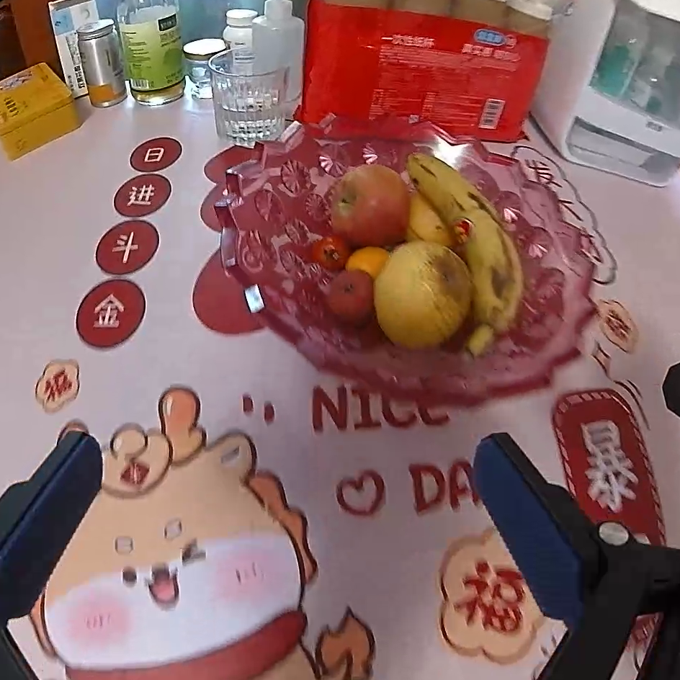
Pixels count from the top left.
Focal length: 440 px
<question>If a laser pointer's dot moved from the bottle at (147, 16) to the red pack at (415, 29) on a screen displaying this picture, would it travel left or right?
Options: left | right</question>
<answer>right</answer>
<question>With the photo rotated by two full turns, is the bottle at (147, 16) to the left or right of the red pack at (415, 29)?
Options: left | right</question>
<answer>left</answer>
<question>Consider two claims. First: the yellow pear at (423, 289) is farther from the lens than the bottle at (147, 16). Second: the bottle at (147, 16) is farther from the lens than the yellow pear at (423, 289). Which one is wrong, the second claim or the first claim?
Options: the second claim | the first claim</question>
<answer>the first claim</answer>
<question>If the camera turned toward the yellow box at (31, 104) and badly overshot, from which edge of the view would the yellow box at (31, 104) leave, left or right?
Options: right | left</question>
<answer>right</answer>
